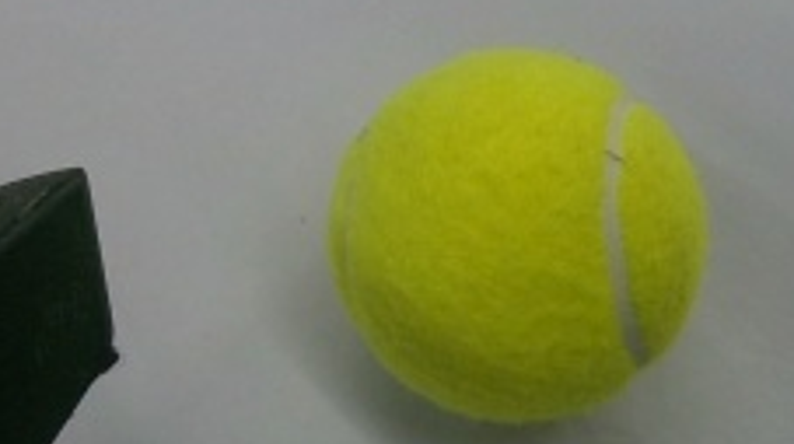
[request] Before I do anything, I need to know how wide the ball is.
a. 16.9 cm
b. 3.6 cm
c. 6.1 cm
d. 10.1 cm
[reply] c
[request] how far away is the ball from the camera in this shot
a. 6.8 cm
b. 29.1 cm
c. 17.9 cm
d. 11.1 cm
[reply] d
